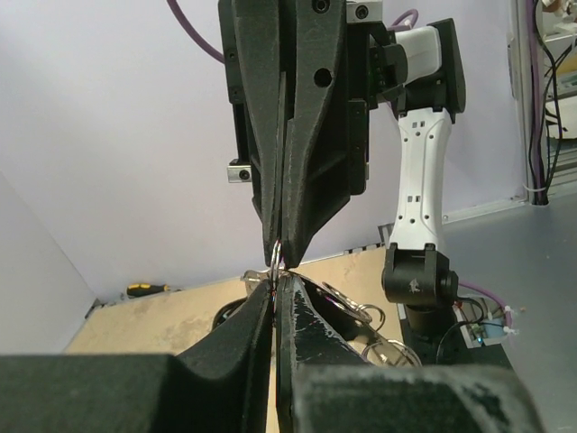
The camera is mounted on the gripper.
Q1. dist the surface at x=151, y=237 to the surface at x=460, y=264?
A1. 25.8 inches

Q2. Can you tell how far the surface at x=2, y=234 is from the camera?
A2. Maybe 32.0 inches.

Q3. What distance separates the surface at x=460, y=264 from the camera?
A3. It's 25.2 inches away.

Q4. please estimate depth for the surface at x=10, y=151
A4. That's 32.3 inches.

